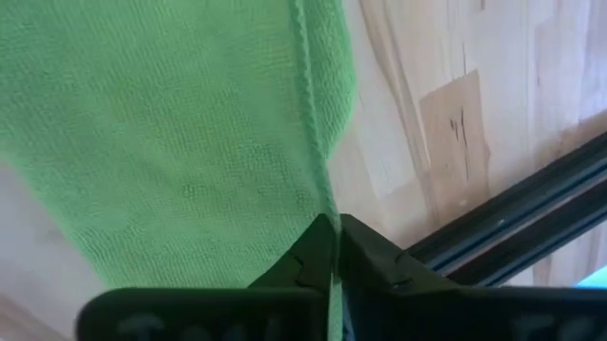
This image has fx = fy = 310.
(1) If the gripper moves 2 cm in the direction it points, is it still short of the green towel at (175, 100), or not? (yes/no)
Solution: yes
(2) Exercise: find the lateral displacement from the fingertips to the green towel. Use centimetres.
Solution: 6.9 cm to the left
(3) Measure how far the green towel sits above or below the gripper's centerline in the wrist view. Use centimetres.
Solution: 3.7 cm up
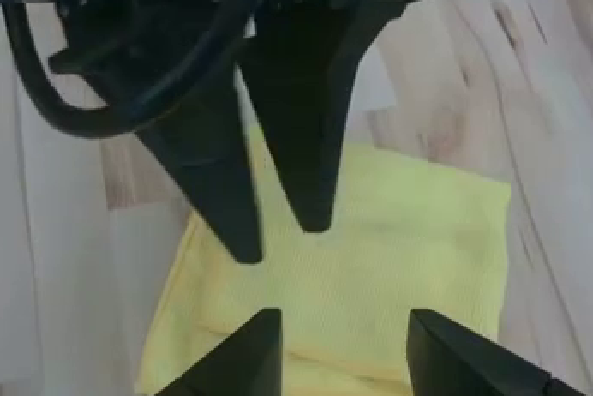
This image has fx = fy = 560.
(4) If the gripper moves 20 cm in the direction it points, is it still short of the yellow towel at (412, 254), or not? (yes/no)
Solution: no
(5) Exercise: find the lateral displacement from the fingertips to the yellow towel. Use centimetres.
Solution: 5.0 cm to the right
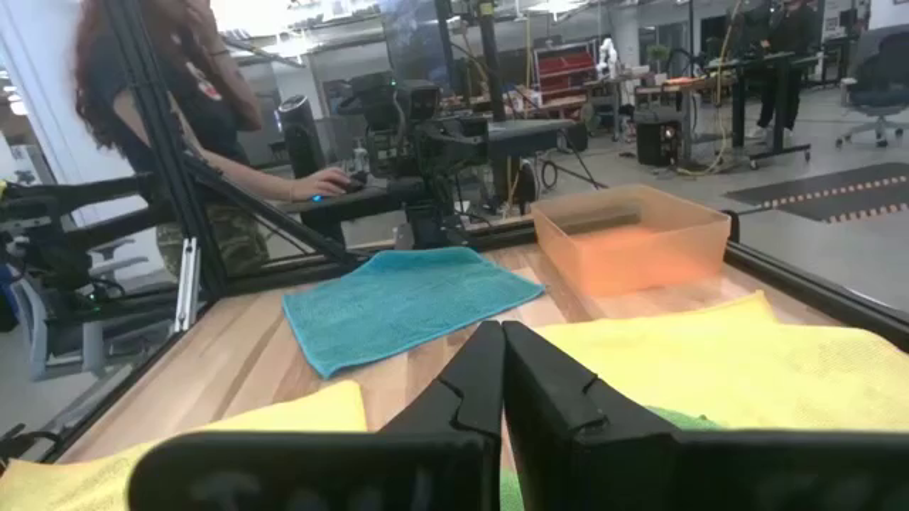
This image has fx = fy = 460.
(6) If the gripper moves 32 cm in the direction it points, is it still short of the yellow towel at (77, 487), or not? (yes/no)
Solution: no
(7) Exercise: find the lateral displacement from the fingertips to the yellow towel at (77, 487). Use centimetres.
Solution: 31.7 cm to the left
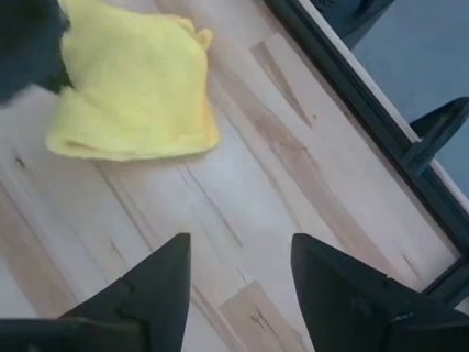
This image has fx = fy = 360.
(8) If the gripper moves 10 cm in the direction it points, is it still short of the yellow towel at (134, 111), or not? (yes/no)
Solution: yes
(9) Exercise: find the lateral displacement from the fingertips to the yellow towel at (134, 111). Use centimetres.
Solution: 7.8 cm to the left
